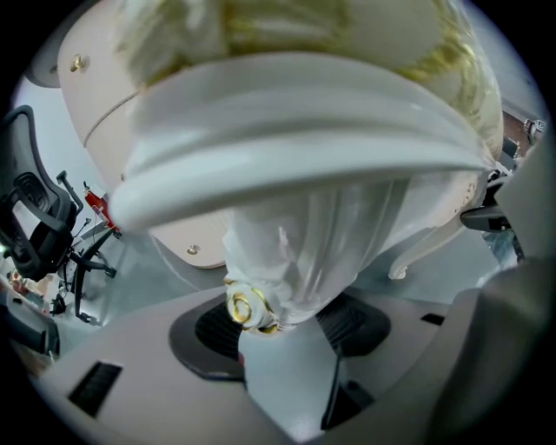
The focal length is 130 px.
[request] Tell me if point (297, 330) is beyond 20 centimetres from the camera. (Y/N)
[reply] Y
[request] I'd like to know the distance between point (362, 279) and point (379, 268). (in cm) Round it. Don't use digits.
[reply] seven centimetres
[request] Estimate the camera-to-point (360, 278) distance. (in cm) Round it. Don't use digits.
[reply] thirty-three centimetres
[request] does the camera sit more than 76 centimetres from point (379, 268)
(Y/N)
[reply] N
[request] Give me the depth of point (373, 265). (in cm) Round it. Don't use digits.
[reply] thirty-four centimetres
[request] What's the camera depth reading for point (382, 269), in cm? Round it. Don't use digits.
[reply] thirty-three centimetres
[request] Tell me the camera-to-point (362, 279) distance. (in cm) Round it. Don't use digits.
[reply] thirty-two centimetres
